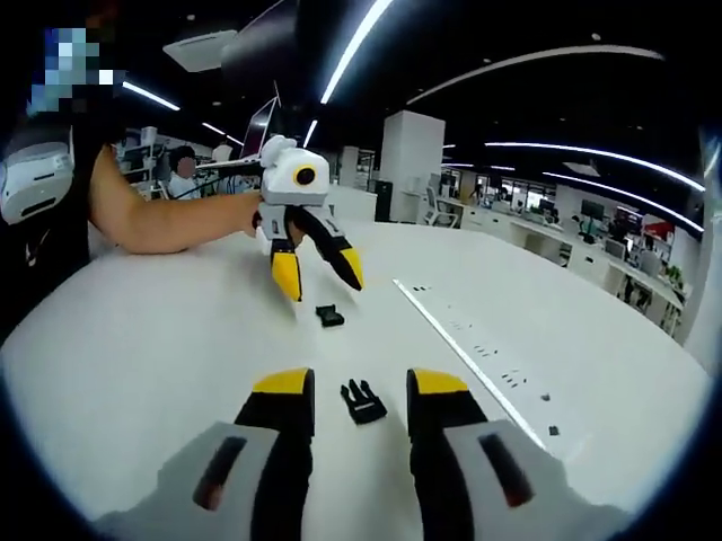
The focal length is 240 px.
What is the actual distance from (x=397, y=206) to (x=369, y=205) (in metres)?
2.601

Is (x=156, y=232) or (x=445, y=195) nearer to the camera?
(x=156, y=232)

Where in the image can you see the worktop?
[147, 339]

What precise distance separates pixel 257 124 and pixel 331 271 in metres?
0.808

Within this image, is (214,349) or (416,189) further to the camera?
(416,189)

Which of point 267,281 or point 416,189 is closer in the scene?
point 267,281

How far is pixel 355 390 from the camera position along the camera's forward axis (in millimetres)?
139

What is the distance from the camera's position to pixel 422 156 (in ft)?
14.186

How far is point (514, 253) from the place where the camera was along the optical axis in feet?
1.896

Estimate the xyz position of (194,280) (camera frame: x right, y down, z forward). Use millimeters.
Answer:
(-211, 16, 252)

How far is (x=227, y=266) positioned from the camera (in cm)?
30.3

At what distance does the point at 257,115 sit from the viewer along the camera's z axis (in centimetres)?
78.8

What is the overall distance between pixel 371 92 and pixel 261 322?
474.8 centimetres

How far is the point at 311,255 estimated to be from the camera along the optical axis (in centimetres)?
38.4

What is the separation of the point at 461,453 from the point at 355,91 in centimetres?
488.5

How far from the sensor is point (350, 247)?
256 mm

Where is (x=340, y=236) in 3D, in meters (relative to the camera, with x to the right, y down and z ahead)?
(-0.021, -0.035, 0.262)

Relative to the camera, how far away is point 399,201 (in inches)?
176.80
